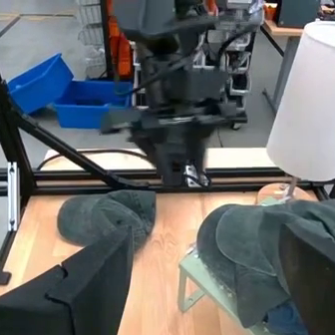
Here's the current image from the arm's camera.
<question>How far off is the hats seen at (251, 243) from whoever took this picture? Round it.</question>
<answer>The camera depth at the hats seen at (251, 243) is 44 cm.</answer>
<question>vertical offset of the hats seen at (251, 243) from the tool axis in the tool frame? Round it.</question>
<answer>Relative to where the jaws point in the wrist view, the hats seen at (251, 243) are 18 cm down.</answer>
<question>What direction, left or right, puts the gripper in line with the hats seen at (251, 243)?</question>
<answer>From the hand's current position, the hats seen at (251, 243) are to the right.</answer>
